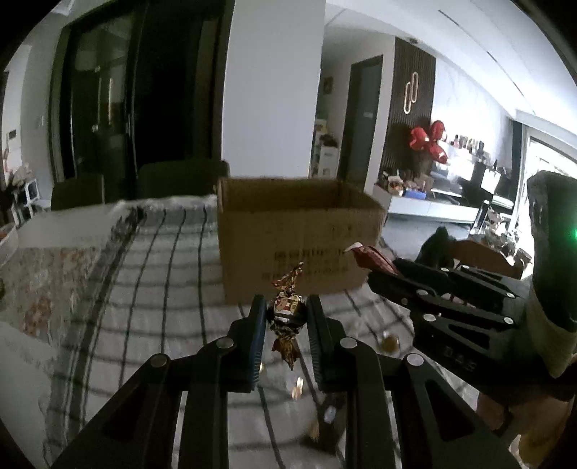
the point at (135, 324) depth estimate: 25.5 centimetres
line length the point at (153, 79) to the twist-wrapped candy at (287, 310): 175.0 centimetres
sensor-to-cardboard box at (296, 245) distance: 28.0 centimetres
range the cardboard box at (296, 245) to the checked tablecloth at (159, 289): 24.0 centimetres
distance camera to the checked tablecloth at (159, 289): 32.3 centimetres
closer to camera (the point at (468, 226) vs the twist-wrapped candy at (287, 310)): the twist-wrapped candy at (287, 310)
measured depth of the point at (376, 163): 239.7 centimetres
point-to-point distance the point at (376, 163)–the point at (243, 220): 262.0 centimetres
